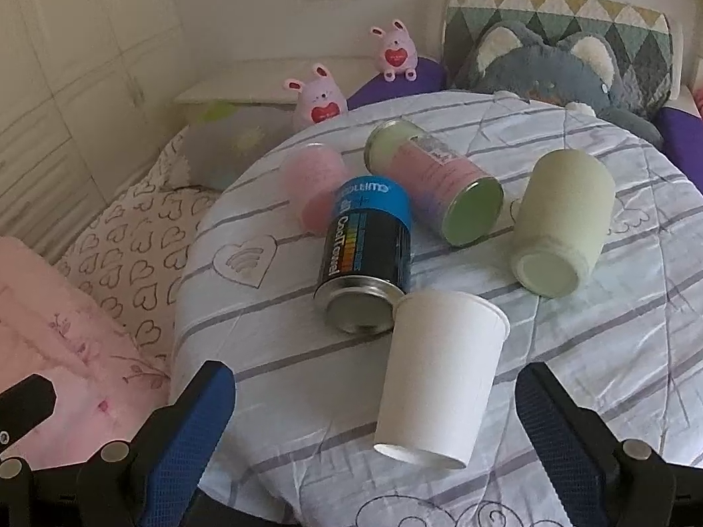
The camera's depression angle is 44 degrees.
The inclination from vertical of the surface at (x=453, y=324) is 71 degrees.
